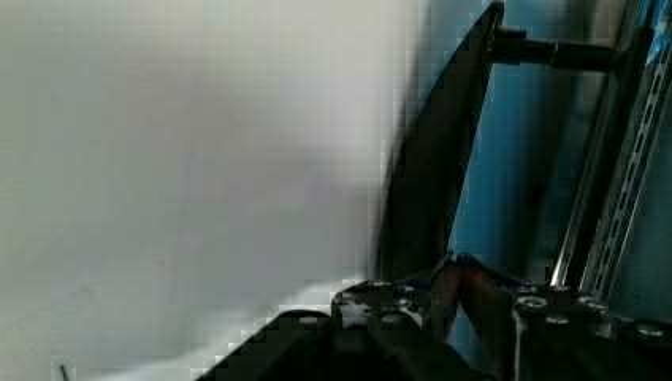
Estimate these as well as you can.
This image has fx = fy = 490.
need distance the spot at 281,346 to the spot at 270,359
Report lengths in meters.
0.005 meters
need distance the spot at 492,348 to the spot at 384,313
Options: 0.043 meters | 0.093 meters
0.043 meters
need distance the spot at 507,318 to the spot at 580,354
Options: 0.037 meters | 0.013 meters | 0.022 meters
0.037 meters
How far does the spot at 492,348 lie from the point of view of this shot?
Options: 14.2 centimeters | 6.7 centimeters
14.2 centimeters
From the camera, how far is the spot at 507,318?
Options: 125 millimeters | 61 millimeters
125 millimeters
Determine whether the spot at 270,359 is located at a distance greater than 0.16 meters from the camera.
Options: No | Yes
No
